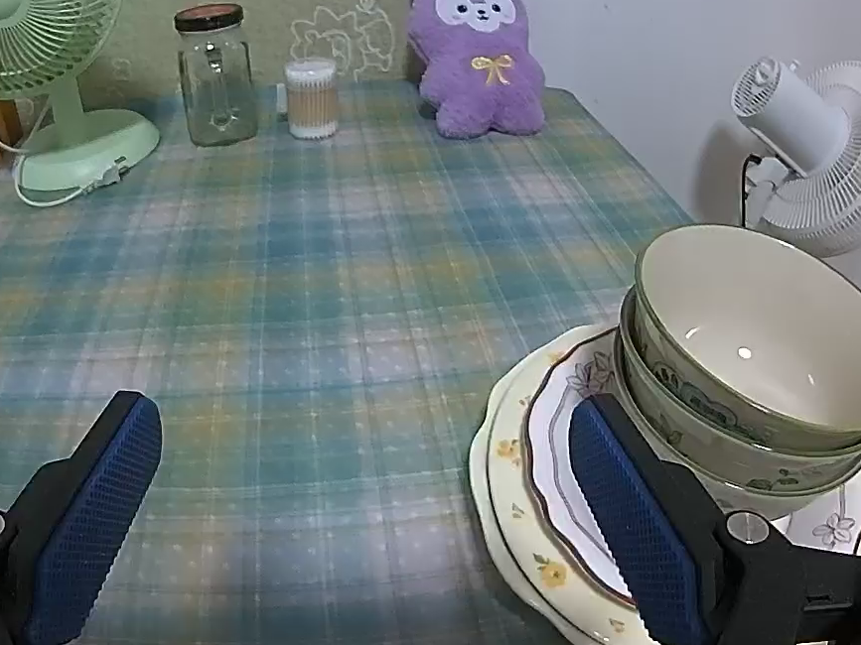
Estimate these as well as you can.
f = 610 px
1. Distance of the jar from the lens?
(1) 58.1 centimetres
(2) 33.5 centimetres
(1) 58.1 centimetres
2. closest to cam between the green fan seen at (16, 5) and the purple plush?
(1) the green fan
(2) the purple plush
(1) the green fan
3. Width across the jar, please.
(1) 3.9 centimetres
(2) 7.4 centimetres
(2) 7.4 centimetres
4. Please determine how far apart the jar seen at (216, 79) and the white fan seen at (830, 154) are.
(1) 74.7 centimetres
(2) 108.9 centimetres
(1) 74.7 centimetres
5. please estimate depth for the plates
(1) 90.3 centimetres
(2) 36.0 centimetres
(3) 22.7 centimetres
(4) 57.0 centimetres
(3) 22.7 centimetres
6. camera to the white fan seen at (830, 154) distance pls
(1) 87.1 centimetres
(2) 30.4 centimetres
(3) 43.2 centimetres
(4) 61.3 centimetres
(4) 61.3 centimetres
